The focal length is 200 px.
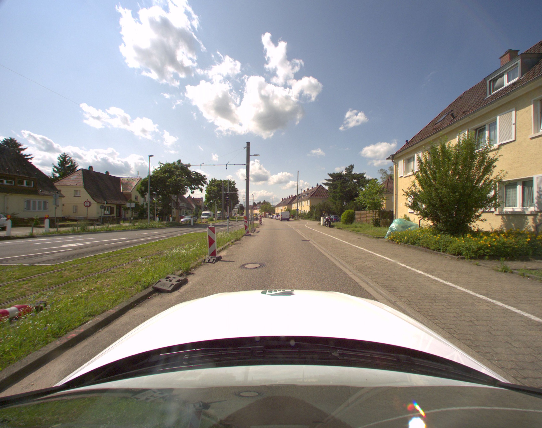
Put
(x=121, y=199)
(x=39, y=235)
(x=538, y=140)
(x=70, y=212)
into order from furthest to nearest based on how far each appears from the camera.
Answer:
(x=121, y=199), (x=70, y=212), (x=39, y=235), (x=538, y=140)

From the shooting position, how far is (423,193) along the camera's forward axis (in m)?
8.56

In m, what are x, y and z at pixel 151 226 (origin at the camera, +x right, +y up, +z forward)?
(-14.74, -1.57, 24.24)

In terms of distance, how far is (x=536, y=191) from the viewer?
7617 millimetres

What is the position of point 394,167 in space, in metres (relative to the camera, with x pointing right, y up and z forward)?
(10.35, 3.86, 17.51)

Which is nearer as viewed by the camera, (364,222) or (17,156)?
(364,222)

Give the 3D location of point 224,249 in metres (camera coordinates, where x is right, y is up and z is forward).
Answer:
(-2.35, -1.66, 9.47)

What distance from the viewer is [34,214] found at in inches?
983

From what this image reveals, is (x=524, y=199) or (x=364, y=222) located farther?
(x=364, y=222)

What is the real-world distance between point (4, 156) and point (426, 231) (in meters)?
44.0

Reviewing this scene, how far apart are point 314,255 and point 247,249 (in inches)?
128

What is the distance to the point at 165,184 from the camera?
30282mm

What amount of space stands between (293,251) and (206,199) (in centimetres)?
5565

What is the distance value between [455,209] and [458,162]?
1.79 meters

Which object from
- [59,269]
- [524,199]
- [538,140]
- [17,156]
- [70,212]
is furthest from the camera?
[70,212]

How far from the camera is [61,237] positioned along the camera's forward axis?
1467cm

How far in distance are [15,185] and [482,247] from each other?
40842mm

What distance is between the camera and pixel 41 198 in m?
25.6

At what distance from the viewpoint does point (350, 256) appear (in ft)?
23.3

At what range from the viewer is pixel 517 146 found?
8299 millimetres

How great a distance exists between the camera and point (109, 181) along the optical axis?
134 feet

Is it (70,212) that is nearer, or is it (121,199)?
(70,212)

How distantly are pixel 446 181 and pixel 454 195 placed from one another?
41.9 inches
